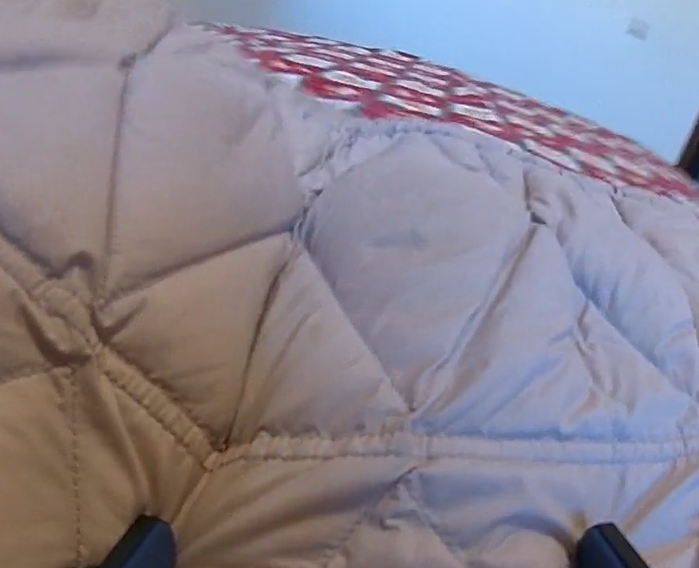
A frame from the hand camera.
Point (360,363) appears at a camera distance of 103 mm.
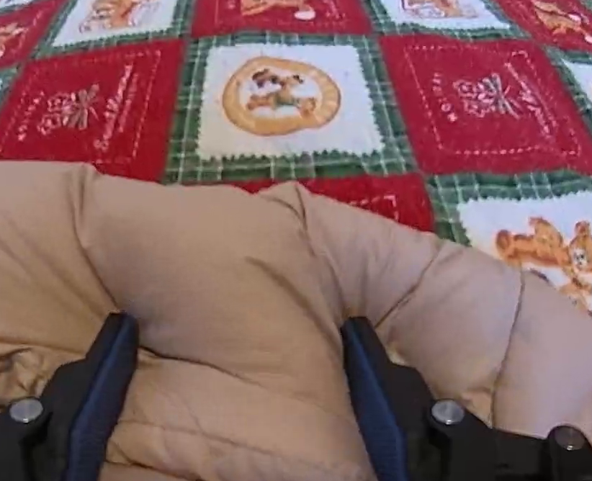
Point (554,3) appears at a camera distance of 248 mm.
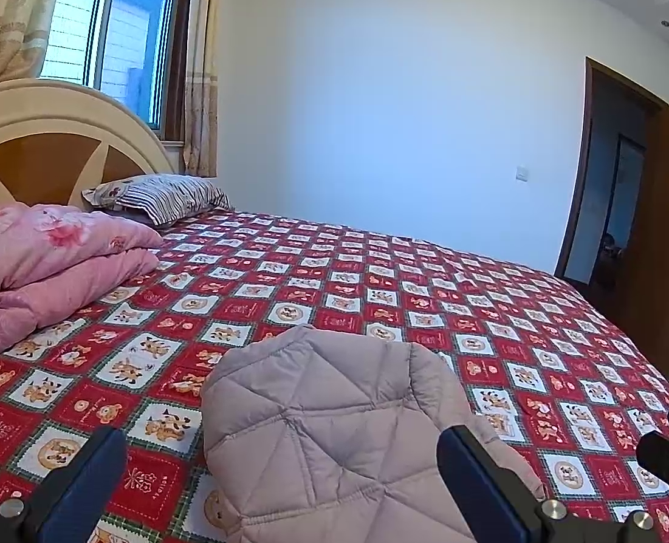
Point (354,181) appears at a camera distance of 2389 mm.
